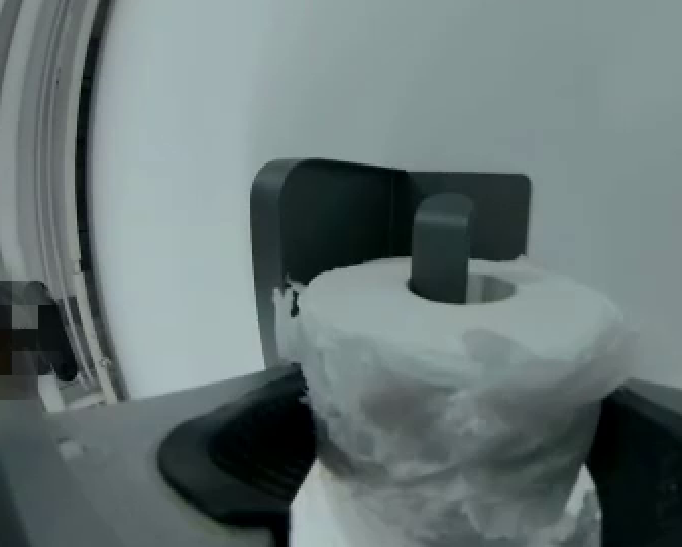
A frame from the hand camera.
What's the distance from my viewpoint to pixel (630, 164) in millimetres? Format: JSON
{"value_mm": 104}
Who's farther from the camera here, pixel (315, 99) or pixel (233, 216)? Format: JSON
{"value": "pixel (233, 216)"}
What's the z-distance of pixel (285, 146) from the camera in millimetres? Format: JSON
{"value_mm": 277}
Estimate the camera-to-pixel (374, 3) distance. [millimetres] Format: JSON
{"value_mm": 185}
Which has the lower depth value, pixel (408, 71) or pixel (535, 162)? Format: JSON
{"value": "pixel (535, 162)"}
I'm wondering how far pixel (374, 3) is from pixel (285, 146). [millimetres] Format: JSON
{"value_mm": 146}
